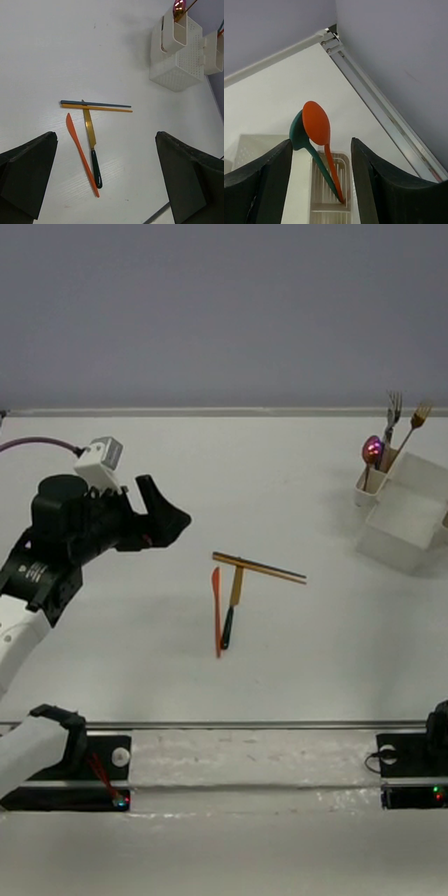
**Left or right: which way must the jaws travel to line up with the teal spoon at <298, 135>?**
left

**Estimate the distance between the camera and the tan cup at <324, 217>.**
0.204 meters

**how much do we shift the wrist sideways to center the fingers on the orange spoon at <315, 121>**
0.005 meters left

**What forward advance puts the fingertips level with the teal spoon at <298, 135>?**
0.025 meters

**remaining TCP advance to the orange spoon at <315, 121>?**
0.026 meters

